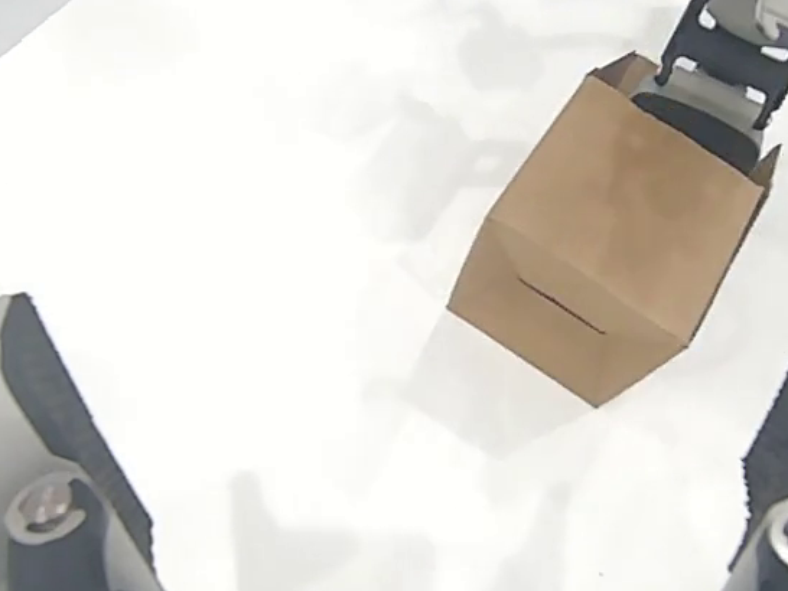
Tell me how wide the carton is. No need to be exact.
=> 3 in
